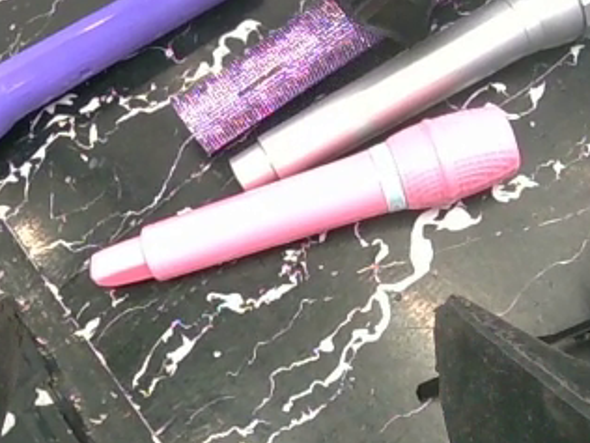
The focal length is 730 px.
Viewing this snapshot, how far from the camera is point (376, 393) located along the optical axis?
0.381 m

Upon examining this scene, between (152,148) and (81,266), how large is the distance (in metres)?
0.083

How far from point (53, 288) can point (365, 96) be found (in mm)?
212

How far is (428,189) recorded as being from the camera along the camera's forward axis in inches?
14.83

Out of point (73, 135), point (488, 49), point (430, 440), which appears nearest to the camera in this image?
point (430, 440)

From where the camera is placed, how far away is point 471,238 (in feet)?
1.310

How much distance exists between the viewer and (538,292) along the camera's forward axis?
0.385 meters

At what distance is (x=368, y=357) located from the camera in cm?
38.7

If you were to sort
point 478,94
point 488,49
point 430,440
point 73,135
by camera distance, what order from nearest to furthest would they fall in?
point 430,440 < point 488,49 < point 478,94 < point 73,135

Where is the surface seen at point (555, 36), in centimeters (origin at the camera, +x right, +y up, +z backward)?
(13.8, 9.9, -40.1)

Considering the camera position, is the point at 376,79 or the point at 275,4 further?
the point at 275,4

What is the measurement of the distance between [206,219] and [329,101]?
0.094 metres

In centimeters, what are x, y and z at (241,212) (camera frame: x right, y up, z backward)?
(-2.9, 0.5, -39.0)

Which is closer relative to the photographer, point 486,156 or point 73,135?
point 486,156

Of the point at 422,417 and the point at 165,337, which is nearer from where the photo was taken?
the point at 422,417

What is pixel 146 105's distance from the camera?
0.454m

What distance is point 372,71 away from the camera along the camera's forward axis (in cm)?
40.7

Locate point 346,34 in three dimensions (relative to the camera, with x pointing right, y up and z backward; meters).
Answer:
(0.028, 0.104, -0.411)

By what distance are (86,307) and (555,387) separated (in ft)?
1.166

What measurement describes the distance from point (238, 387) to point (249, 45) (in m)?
0.209

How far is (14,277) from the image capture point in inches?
17.21

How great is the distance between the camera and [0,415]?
5.36 inches

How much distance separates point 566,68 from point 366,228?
0.144 meters
